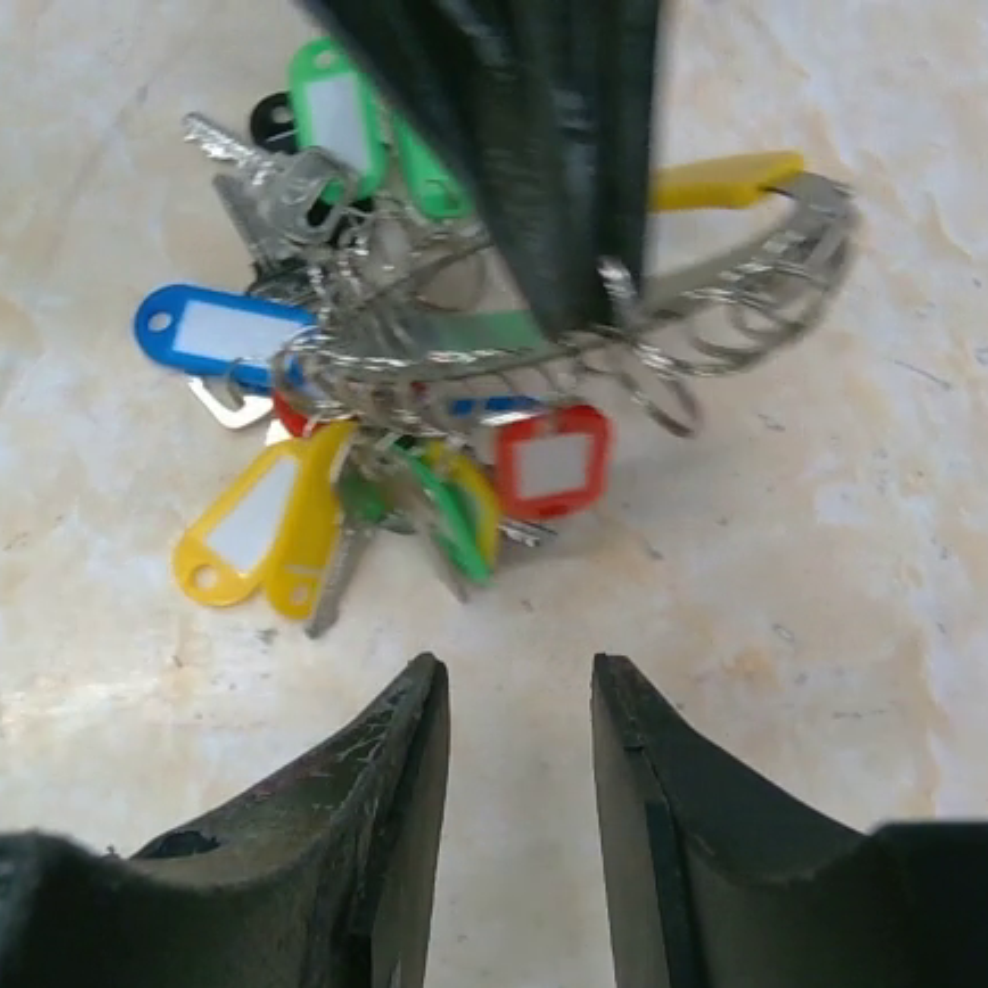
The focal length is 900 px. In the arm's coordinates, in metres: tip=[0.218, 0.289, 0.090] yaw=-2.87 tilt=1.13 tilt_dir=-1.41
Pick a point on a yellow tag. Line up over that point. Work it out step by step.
Yellow tag: pixel (308, 540)
Going straight down, the gripper lands at: (461, 707)
Error right in the picture ≈ -0.040 m
Error up in the picture ≈ 0.036 m
Picture right, in the arm's axes = (cos(yaw), sin(yaw)) = (cos(-2.87), sin(-2.87)) = (-0.963, -0.268)
Picture up, in the arm's axes = (-sin(yaw), cos(yaw)) = (0.268, -0.963)
Move = error right × picture right + error up × picture up = -0.040 × (-0.963, -0.268) + 0.036 × (0.268, -0.963) = (0.048, -0.024) m
Target = tip + move = (0.218, 0.289) + (0.048, -0.024) = (0.266, 0.265) m
Distance to move = √(0.048² + (-0.024)²) = 0.054 m
Lined up before the move (within 0.02 m)? 0.054 ≥ 0.02, so no
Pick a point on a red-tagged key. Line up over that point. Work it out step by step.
Red-tagged key: pixel (552, 456)
Going straight down, the gripper lands at: (461, 707)
Error right in the picture ≈ 0.005 m
Error up in the picture ≈ 0.040 m
Picture right, in the arm's axes = (cos(yaw), sin(yaw)) = (cos(-2.87), sin(-2.87)) = (-0.963, -0.268)
Picture up, in the arm's axes = (-sin(yaw), cos(yaw)) = (0.268, -0.963)
Move = error right × picture right + error up × picture up = 0.005 × (-0.963, -0.268) + 0.040 × (0.268, -0.963) = (0.006, -0.040) m
Target = tip + move = (0.218, 0.289) + (0.006, -0.040) = (0.224, 0.249) m
Distance to move = √(0.006² + (-0.040)²) = 0.040 m
Lined up before the move (within 0.02 m)? 0.040 ≥ 0.02, so no
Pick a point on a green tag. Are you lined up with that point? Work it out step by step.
Green tag: pixel (333, 101)
Going straight down, the gripper lands at: (461, 707)
Error right in the picture ≈ -0.041 m
Error up in the picture ≈ 0.164 m
Picture right, in the arm's axes = (cos(yaw), sin(yaw)) = (cos(-2.87), sin(-2.87)) = (-0.963, -0.268)
Picture up, in the arm's axes = (-sin(yaw), cos(yaw)) = (0.268, -0.963)
Move = error right × picture right + error up × picture up = -0.041 × (-0.963, -0.268) + 0.164 × (0.268, -0.963) = (0.083, -0.147) m
Target = tip + move = (0.218, 0.289) + (0.083, -0.147) = (0.301, 0.142) m
Distance to move = √(0.083² + (-0.147)²) = 0.169 m
Lined up (within 0.02 m)? 0.169 ≥ 0.02, so no
